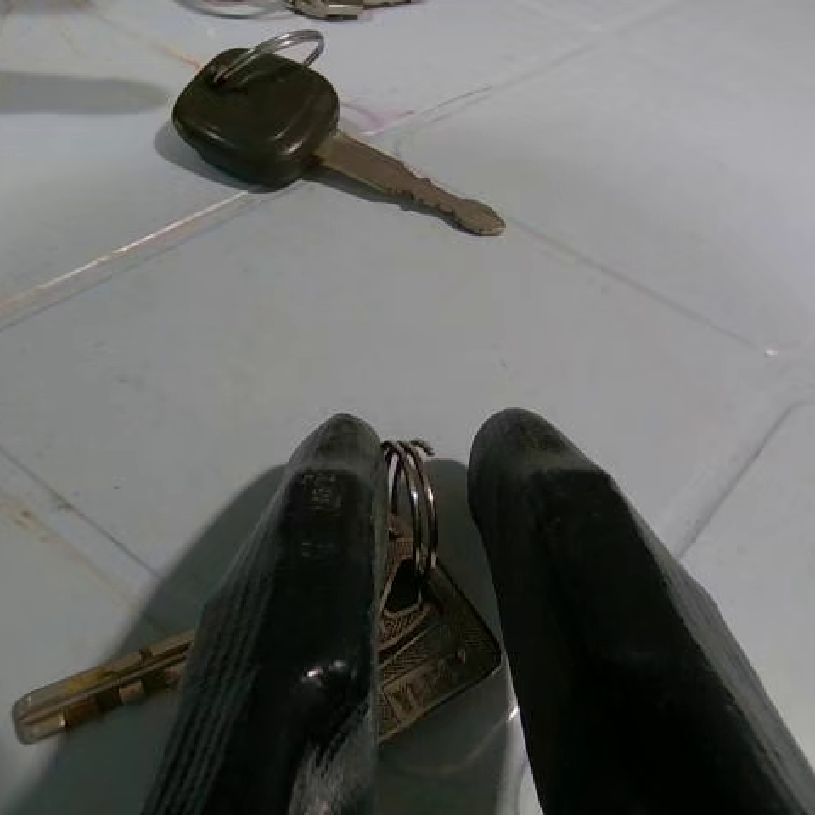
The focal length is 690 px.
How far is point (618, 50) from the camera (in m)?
0.21
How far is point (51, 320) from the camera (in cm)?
12.7
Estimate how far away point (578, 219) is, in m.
0.16
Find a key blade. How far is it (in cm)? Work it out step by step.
Position in the image: (343, 153)
Edges: (323, 144), (503, 228)
Apparent size = sqrt((503 - 323)**2 + (228 - 144)**2) = 199 px
True size ~ 4.8 cm
Depth = focal length * true size / apparent size = 690 * 4.8 / 199 = 16.6 cm
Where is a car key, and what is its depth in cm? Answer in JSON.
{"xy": [257, 111], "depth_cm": 15.9}
